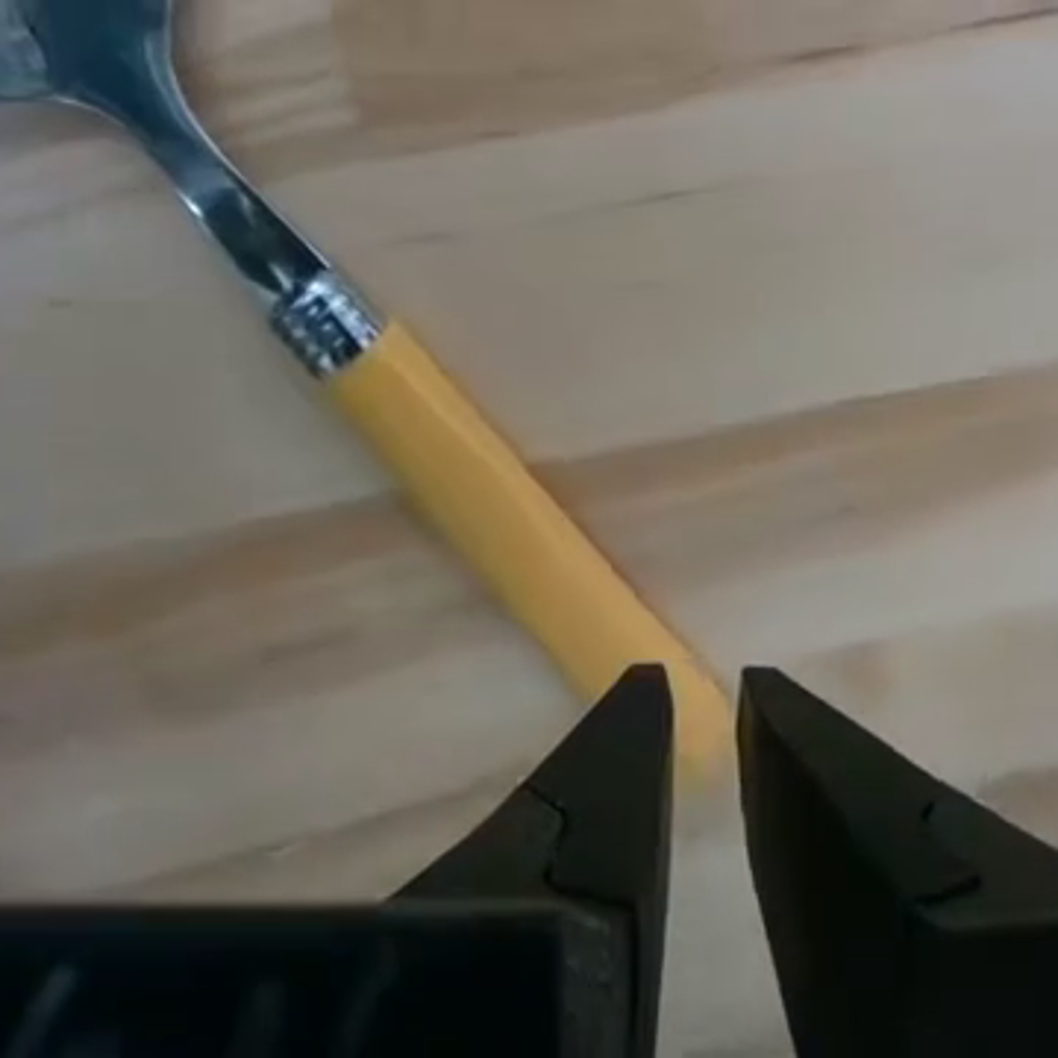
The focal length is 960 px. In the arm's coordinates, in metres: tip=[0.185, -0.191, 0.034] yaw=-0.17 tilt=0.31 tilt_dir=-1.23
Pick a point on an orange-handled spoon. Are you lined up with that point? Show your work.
Orange-handled spoon: pixel (354, 351)
Spot straight below the gripper: (645, 508)
Offset right in the picture ≈ -0.038 m
Offset up in the picture ≈ 0.029 m
Picture right, in the arm's axes = (cos(yaw), sin(yaw)) = (cos(-0.17), sin(-0.17)) = (0.986, -0.169)
Picture up, in the arm's axes = (-sin(yaw), cos(yaw)) = (0.169, 0.986)
Move = offset right × picture right + offset up × picture up = -0.038 × (0.986, -0.169) + 0.029 × (0.169, 0.986) = (-0.033, 0.035) m
New position = tip + move = (0.185, -0.191) + (-0.033, 0.035) = (0.152, -0.156) m
Distance to move = √((-0.033)² + 0.035²) = 0.048 m
Lined up (within 0.02 m)? 0.048 ≥ 0.02, so no
